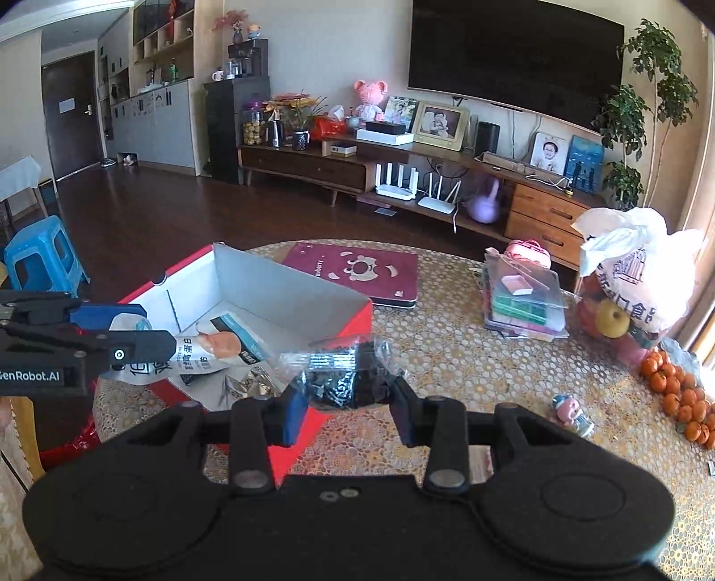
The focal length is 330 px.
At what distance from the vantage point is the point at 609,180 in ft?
3.92

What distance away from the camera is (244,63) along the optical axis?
205.2 centimetres

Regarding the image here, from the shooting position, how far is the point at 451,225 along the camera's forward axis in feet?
6.40

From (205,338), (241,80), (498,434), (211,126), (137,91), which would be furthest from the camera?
(137,91)

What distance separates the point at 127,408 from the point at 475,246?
1771 millimetres

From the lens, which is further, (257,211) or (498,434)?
(257,211)

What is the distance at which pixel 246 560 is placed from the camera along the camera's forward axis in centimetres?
3.6

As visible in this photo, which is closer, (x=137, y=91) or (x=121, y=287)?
(x=121, y=287)

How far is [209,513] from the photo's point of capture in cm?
4.4

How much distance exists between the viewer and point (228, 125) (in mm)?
2206

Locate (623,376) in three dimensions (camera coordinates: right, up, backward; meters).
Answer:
(0.466, -0.122, -0.418)

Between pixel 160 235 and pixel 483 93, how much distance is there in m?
2.11

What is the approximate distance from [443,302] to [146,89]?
4.16 metres

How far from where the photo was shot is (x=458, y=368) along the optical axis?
442 millimetres

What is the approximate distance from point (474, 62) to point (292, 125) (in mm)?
1279

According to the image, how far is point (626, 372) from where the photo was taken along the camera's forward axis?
42.5 cm

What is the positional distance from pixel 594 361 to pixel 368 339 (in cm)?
51.8

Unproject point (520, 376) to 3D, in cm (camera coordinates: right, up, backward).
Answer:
(24.5, -10.3, -42.8)

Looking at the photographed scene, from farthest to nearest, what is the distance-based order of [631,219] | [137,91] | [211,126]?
[137,91] → [211,126] → [631,219]

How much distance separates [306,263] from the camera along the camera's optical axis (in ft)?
2.01

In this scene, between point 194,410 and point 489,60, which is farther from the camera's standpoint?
point 489,60

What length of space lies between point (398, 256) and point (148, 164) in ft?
13.28

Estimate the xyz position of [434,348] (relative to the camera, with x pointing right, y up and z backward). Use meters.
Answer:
(0.121, -0.062, -0.474)
